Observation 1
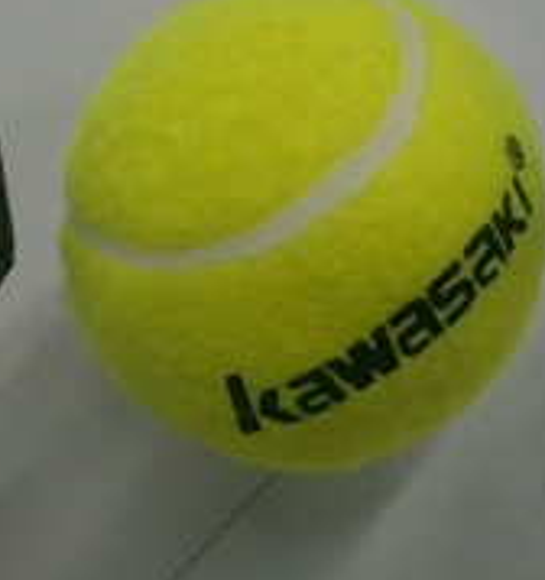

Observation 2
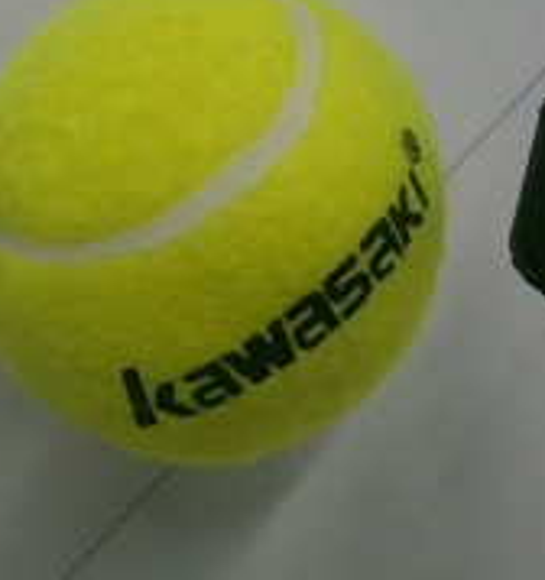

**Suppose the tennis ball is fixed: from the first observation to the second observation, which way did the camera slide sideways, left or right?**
right

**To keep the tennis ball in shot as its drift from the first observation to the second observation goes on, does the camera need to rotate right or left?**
left

